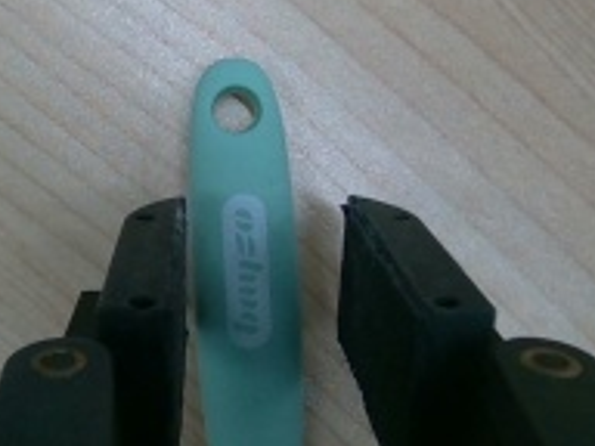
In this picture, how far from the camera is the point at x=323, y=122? 0.117 metres
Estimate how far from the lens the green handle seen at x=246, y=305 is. 0.095 metres
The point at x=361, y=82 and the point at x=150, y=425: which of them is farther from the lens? The point at x=361, y=82
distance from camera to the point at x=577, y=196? 0.125 metres
